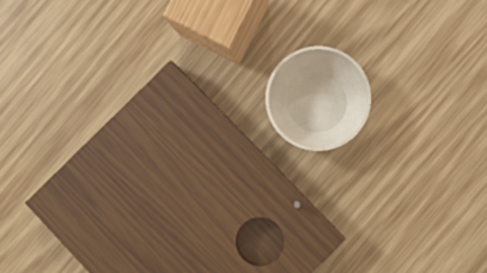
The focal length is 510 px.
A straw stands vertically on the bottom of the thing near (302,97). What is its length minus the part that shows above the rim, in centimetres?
2.6
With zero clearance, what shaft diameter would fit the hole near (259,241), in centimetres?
3.8
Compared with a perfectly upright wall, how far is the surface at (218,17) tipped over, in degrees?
90
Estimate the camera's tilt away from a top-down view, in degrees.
8
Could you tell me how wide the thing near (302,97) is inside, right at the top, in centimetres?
7.7
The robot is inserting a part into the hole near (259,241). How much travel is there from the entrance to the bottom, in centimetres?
1.2
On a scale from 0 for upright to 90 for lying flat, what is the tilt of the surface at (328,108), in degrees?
90
